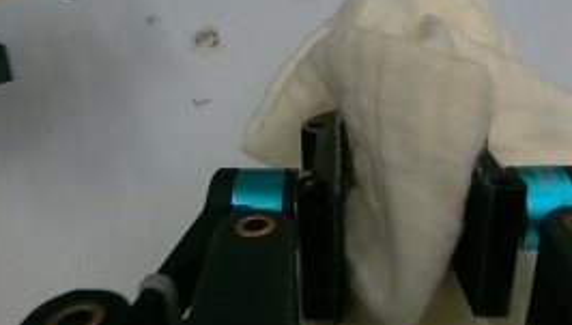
Depth reading at pixel [84, 151]? Tell me briefly.
0.279 meters or so.
How far from pixel [525, 270] is pixel [78, 224]? Tell me briefly.
0.225 meters
Report the depth value at pixel [353, 95]. Answer in a sentence.
Its depth is about 0.094 meters.
What's the distance to pixel [78, 224] from the camera position? Answer in a sentence.
I'd estimate 0.251 meters.
